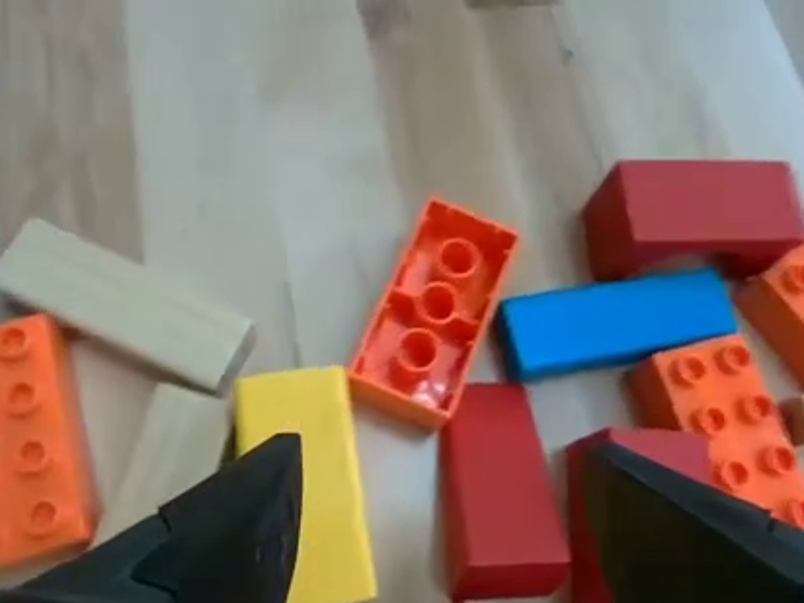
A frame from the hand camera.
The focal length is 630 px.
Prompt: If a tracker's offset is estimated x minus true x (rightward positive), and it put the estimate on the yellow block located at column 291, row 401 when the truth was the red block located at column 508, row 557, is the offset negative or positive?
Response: Negative

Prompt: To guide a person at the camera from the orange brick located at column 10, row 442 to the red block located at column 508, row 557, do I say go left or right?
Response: Right

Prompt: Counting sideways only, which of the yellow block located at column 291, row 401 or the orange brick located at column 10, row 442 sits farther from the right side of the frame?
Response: The orange brick

